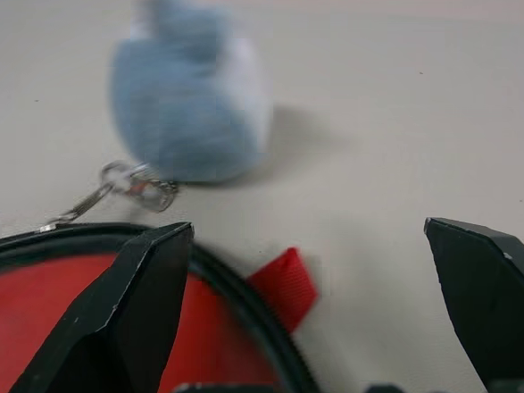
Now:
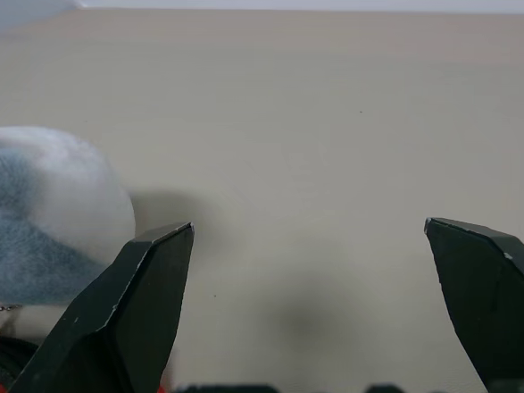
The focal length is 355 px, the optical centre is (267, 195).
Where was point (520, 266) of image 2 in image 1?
on the gripper
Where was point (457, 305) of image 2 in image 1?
on the gripper
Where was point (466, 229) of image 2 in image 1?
on the gripper
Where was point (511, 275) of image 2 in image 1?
on the gripper
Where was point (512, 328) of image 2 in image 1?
on the gripper
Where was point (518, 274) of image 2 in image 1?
on the gripper
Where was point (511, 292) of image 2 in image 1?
on the gripper
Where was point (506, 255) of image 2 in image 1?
on the gripper
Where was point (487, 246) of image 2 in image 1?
on the gripper
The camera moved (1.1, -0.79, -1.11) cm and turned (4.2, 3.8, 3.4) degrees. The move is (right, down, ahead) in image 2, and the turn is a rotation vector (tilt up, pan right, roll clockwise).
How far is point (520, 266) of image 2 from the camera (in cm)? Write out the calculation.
Match in image 1: it moves with the camera, so can't triangulate
Depth by eye ≈ 6.7 cm
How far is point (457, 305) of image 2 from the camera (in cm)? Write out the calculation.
Match in image 1: it moves with the camera, so can't triangulate
Depth by eye ≈ 8.5 cm
